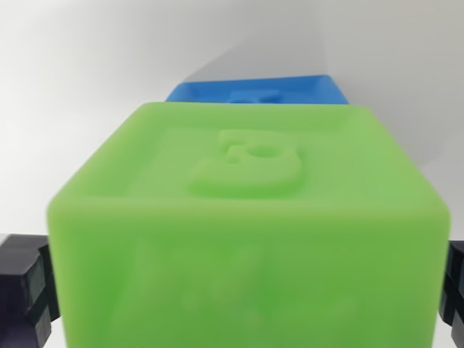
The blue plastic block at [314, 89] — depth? around 15.0 cm
